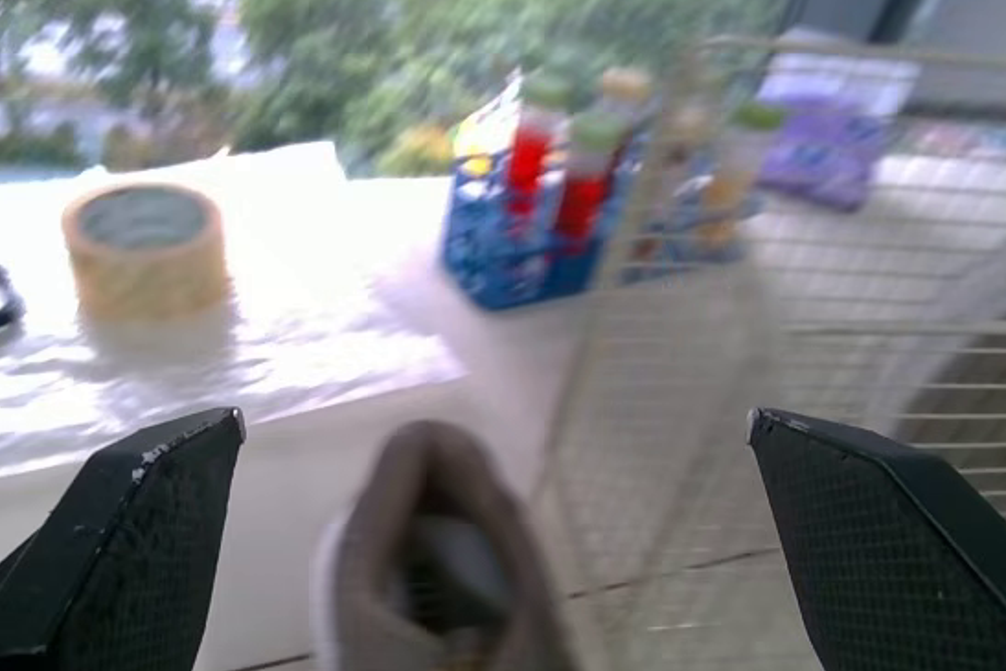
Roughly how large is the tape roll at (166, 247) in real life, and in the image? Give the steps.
True size ~ 8.6 cm
Edge pixels: (71, 260), (222, 241)
Size in pixels = sqrt((222 - 71)**2 + (260 - 241)**2) = 152 px
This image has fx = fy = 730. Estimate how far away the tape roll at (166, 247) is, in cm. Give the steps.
Distance = focal length * true size / size in pixels = 730 * 8.6 / 152 = 41.3 cm
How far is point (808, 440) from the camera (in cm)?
8.9
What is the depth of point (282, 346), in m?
0.416
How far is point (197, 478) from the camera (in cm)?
8.4
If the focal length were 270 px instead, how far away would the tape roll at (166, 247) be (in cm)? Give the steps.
Distance = focal length * true size / size in pixels = 270 * 8.6 / 152 = 15.3 cm
